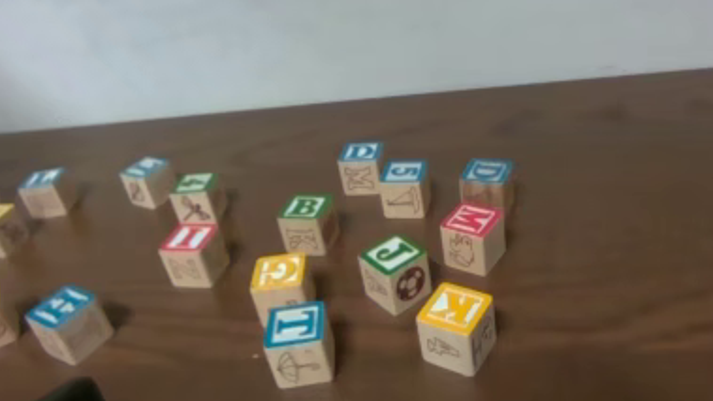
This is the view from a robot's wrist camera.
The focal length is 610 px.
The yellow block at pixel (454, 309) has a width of 2.8 cm.
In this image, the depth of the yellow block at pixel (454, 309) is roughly 30.6 cm.
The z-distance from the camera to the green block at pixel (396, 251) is 35.5 cm.
